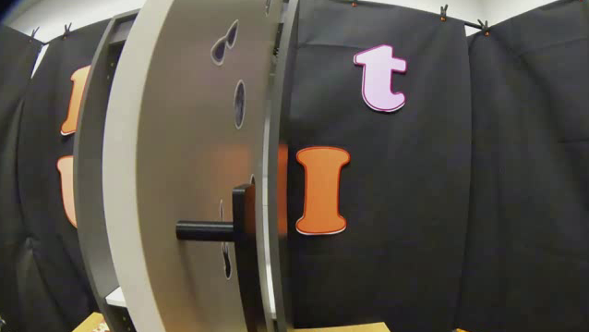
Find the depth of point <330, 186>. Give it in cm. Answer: 42.0 cm
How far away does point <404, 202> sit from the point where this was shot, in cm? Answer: 42.3 cm
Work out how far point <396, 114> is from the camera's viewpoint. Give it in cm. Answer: 43.1 cm
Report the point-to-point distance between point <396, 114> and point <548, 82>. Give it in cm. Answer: 24.2 cm
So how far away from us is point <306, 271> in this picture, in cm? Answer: 41.6 cm
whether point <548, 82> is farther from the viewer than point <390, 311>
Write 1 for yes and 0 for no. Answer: 0
